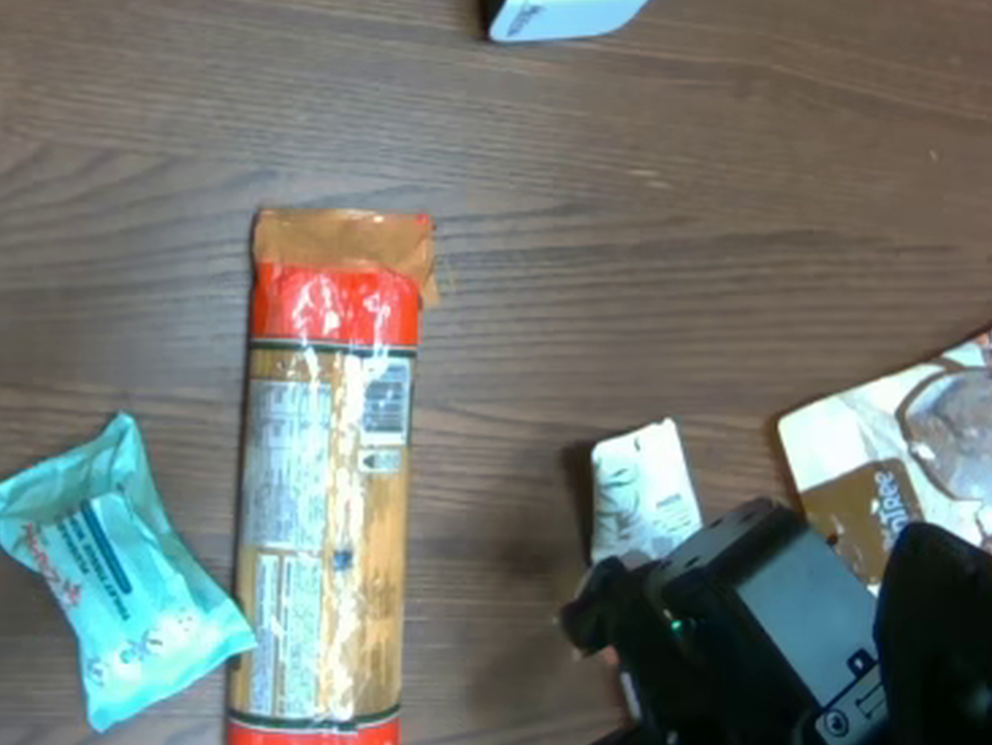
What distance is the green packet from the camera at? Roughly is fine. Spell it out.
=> sixteen inches
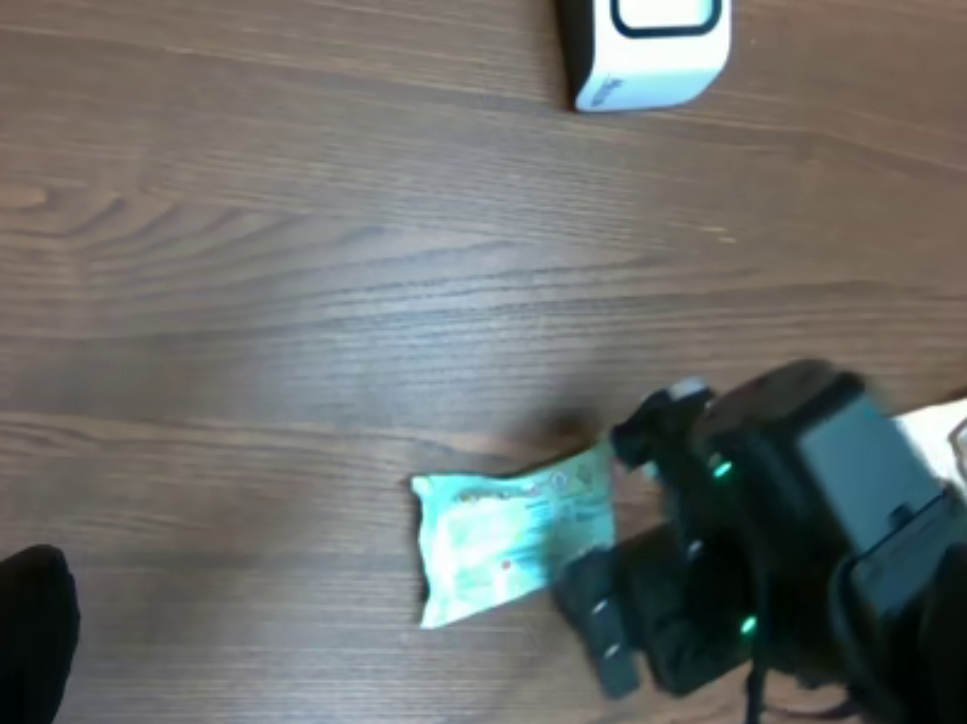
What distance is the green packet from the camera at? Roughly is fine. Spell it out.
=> eighteen inches
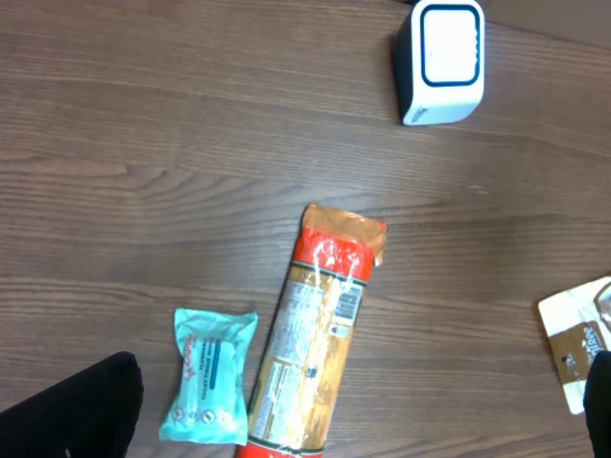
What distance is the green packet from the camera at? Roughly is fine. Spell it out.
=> sixteen inches
